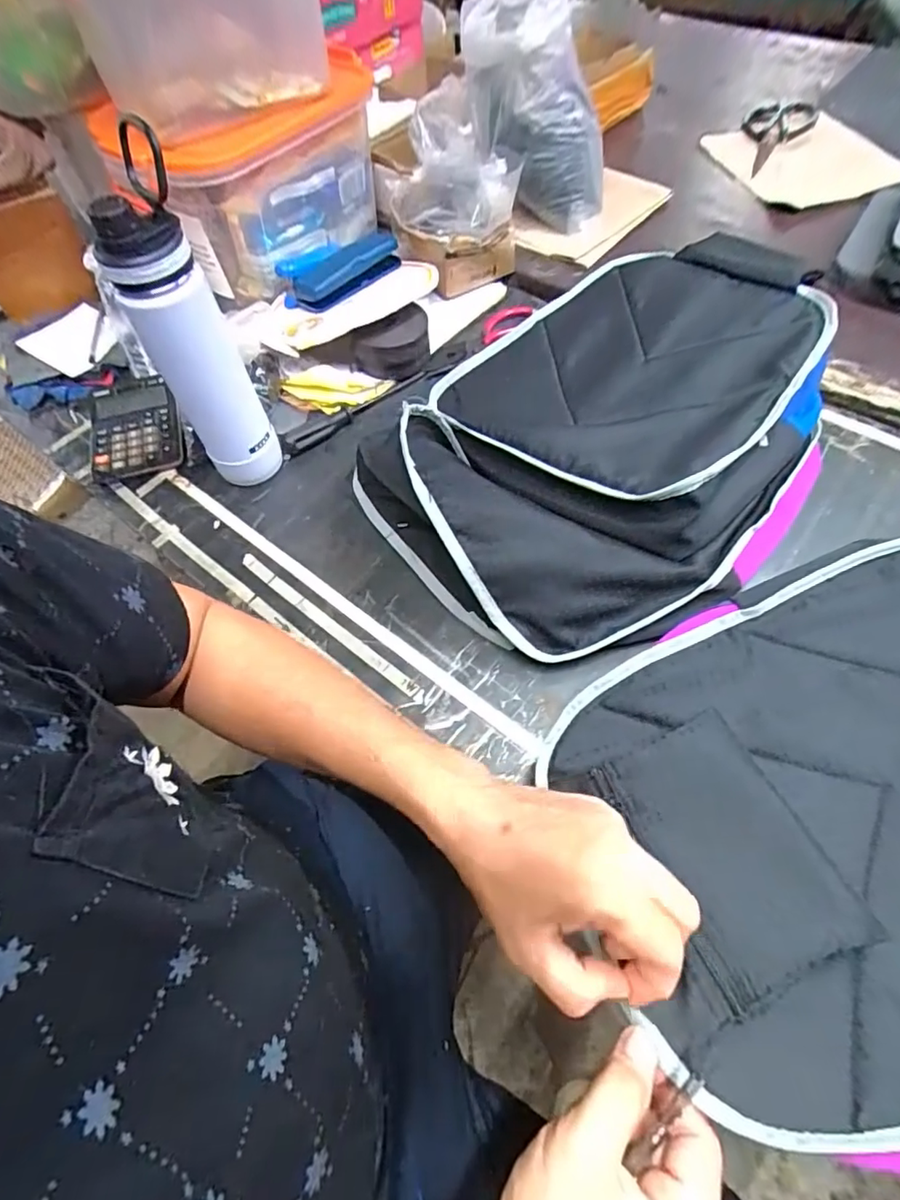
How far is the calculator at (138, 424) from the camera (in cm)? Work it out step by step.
Endpoints: (137, 380), (137, 479)
Actual size ≈ 11.8 cm
Size in the image = 479 - 380 = 99 px
Focal length ≈ 540 px
Distance from the camera = focal length × actual size / size in the image = 540 × 11.8 / 99 = 64.4 cm
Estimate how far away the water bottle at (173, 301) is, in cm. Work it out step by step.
Endpoints: (119, 120), (265, 481)
Actual size ≈ 36.4 cm
Size in the image = √((265 - 119)² + (481 - 120)²) = 389 px
Distance from the camera = focal length × actual size / size in the image = 540 × 36.4 / 389 = 50.5 cm
